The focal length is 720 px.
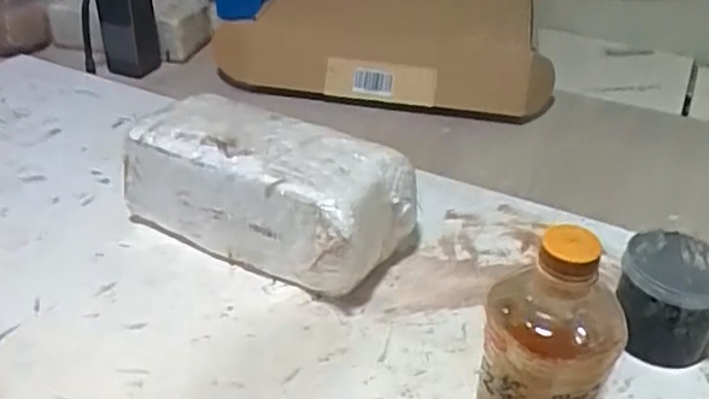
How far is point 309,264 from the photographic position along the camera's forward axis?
1.967 ft

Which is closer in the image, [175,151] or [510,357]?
[510,357]

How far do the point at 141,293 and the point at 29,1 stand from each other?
2.564 ft

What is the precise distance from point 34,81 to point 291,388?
714 millimetres

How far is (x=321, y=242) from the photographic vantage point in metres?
0.570

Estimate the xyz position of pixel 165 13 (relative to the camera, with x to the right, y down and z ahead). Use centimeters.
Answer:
(-29.7, -29.3, 114.8)

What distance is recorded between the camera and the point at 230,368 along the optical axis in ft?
1.822

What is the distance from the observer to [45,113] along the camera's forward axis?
0.932 metres

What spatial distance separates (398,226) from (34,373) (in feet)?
1.012

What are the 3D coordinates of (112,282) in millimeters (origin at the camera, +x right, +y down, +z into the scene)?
(-213, 73, 645)

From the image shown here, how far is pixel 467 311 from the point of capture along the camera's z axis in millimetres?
610

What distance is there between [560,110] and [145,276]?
58.3 centimetres

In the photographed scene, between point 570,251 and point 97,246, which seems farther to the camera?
point 97,246

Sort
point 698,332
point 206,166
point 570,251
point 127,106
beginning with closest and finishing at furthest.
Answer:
point 570,251
point 698,332
point 206,166
point 127,106

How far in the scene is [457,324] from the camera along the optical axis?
59.9 centimetres

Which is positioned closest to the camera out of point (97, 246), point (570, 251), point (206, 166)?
point (570, 251)

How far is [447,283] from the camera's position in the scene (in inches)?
25.51

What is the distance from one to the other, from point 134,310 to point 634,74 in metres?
0.800

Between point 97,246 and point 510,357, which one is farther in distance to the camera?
point 97,246

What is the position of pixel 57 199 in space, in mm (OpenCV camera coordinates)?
(-311, 0, 769)

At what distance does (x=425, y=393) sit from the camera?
536mm

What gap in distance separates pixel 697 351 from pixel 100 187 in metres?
0.611

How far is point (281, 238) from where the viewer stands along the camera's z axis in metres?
0.620
